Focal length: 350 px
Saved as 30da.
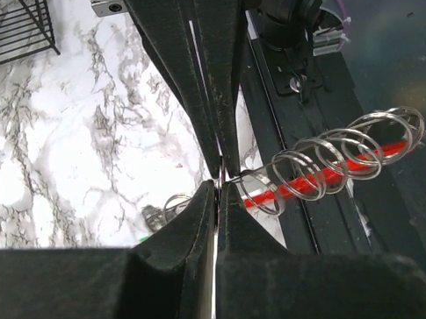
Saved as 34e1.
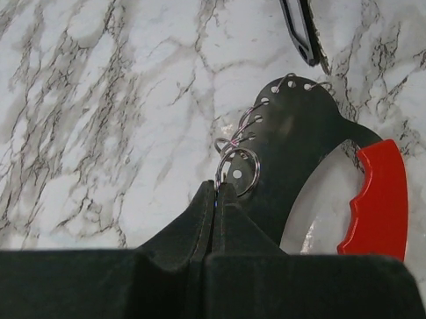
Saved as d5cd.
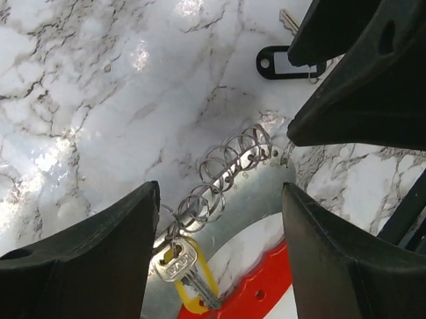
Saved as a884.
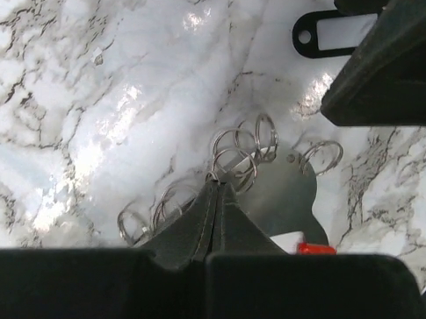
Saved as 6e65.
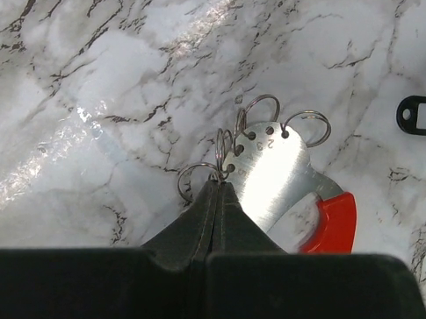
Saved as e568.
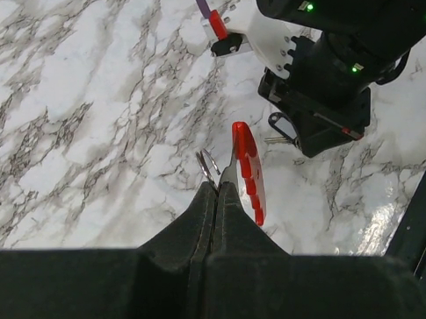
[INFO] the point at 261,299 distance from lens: 3cm
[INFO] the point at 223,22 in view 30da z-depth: 11cm
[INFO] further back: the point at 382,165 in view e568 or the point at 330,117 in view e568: the point at 382,165 in view e568
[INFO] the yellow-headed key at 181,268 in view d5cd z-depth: 20cm
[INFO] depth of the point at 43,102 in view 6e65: 15cm
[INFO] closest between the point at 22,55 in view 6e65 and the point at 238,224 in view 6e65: the point at 238,224 in view 6e65
